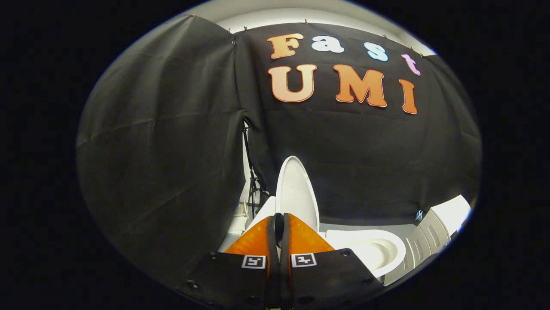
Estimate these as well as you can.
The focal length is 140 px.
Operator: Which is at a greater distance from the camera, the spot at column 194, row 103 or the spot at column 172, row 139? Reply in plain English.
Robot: The more distant is the spot at column 194, row 103.
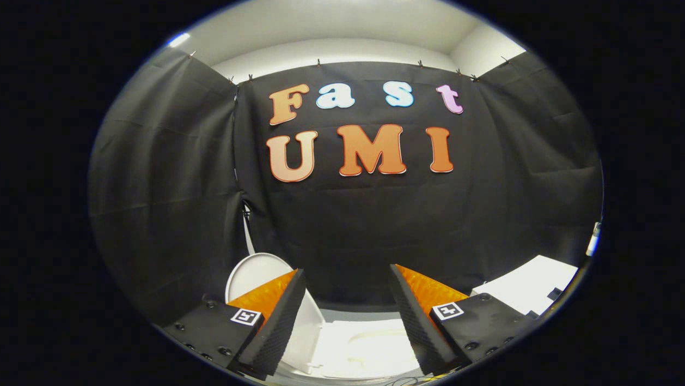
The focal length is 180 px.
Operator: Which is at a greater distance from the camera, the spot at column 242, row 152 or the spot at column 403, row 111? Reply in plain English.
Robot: The more distant is the spot at column 242, row 152.
